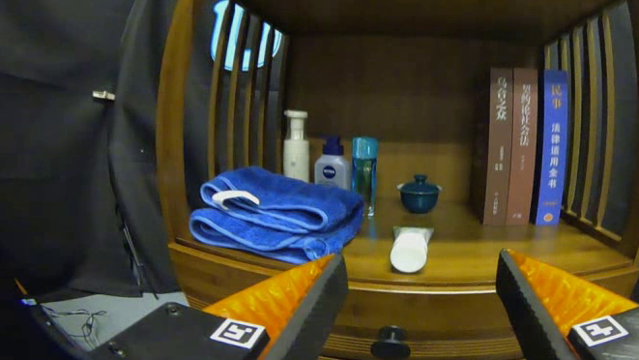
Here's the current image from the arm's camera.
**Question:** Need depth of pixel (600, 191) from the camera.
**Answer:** Looks like 28.4 cm.

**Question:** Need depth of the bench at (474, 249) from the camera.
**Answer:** Looks like 33.7 cm.

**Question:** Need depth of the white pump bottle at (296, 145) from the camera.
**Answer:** Looks like 51.2 cm.

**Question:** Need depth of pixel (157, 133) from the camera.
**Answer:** Looks like 32.5 cm.

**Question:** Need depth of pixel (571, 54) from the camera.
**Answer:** Looks like 34.0 cm.

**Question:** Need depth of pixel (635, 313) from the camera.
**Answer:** Looks like 4.9 cm.

